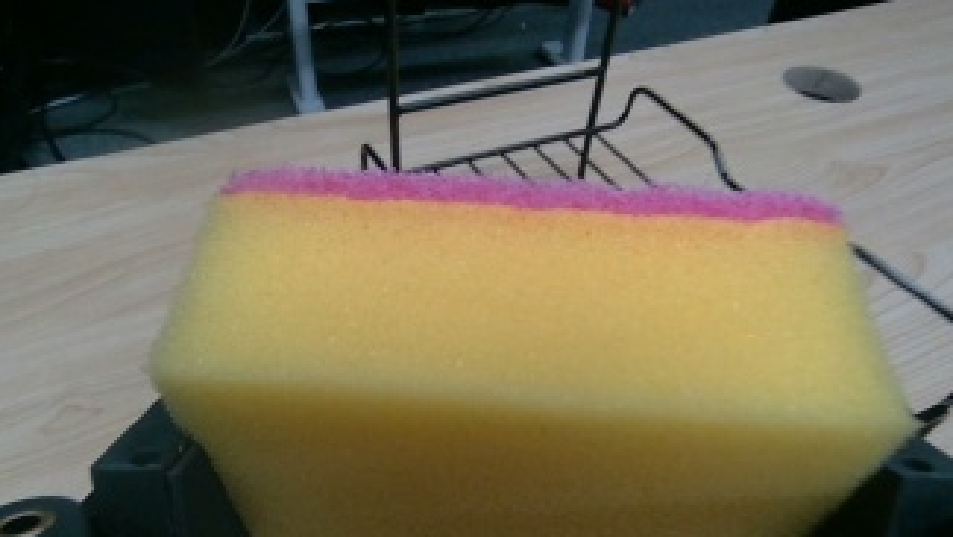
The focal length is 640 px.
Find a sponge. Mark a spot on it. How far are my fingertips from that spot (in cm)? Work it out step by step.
Where the fingertips would meet: at (485, 392), depth ≈ 11.4 cm
Sponge: at (532, 391), depth ≈ 5.0 cm
Forward = object depth - fingertip depth = 5.0 - 11.4 = -6.4 cm
Right of the fingertips ≈ -0.2 cm
Down from the fingertips ≈ -0.4 cm
Total distance = √(forward² + right² + down²) = √((-6.4)² + (-0.2)² + (-0.4)²) = 6.4 cm
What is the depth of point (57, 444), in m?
0.232
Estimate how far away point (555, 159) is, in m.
0.357
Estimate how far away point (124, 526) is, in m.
0.066
